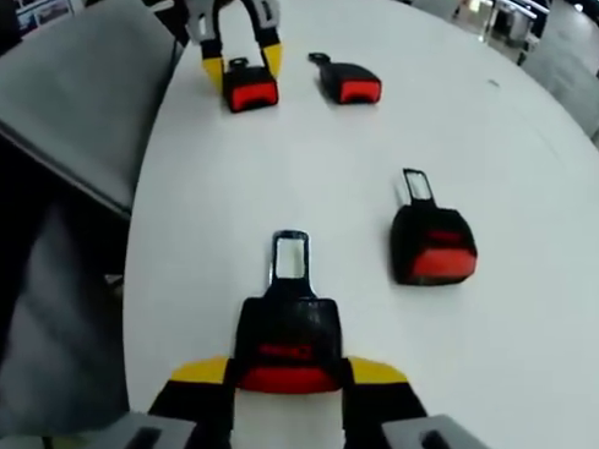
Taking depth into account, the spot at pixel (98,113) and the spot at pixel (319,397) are 29 cm apart.
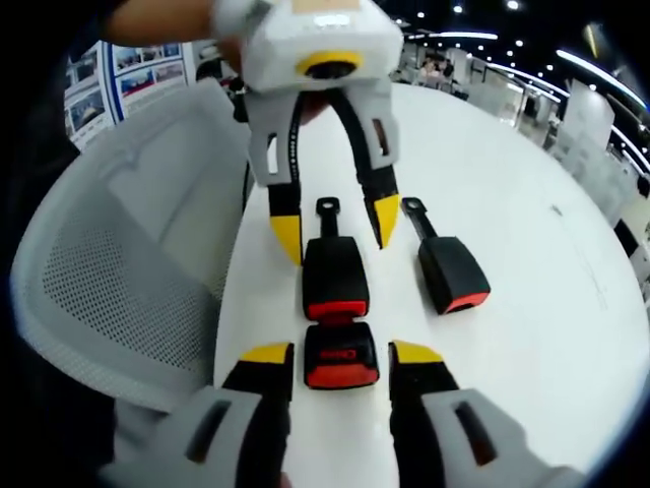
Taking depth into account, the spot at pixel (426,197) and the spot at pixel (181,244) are 30 cm apart.
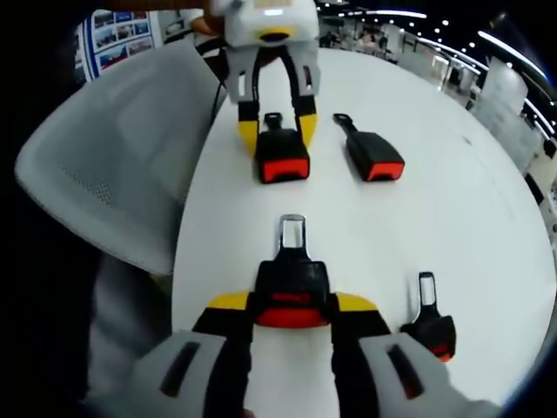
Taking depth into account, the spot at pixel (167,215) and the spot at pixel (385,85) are 67 cm apart.
